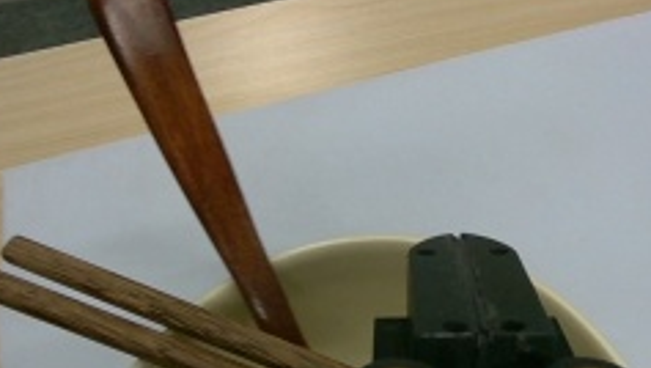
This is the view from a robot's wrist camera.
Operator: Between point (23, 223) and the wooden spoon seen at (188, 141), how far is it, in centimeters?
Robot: 14.1 centimeters
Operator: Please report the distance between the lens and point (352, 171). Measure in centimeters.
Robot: 24.8 centimeters
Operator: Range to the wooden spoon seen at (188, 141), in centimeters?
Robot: 14.3 centimeters
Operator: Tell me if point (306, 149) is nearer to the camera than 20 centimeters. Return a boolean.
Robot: false
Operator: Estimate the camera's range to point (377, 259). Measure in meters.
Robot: 0.147 meters
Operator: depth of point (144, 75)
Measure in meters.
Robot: 0.142 meters
